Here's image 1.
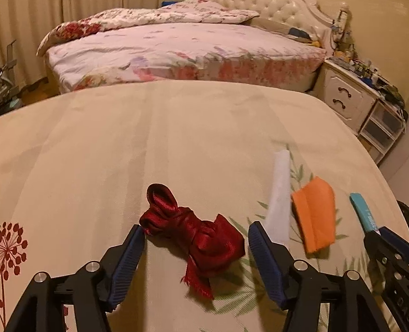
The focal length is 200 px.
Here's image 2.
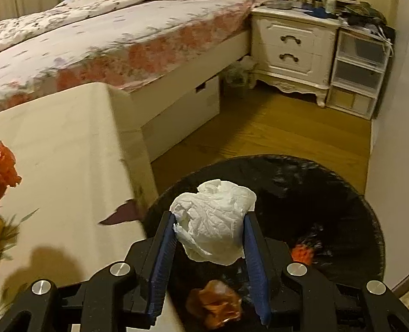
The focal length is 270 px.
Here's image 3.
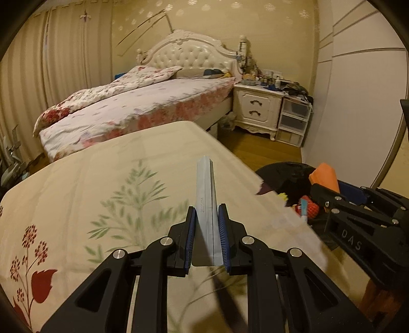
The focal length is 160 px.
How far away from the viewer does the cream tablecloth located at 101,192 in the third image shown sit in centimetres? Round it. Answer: 21cm
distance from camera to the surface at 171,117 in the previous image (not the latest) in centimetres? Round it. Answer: 116cm
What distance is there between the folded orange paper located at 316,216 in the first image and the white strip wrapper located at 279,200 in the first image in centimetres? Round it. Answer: 3cm
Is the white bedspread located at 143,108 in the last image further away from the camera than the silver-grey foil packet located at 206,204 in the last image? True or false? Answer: True
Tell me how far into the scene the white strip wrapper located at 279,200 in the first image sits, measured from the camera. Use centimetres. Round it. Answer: 14cm
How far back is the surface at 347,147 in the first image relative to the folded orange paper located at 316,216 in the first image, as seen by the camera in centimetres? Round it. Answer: 9cm
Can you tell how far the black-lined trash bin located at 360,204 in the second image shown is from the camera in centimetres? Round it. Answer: 28cm
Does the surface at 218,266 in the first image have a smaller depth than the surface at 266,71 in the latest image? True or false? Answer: True
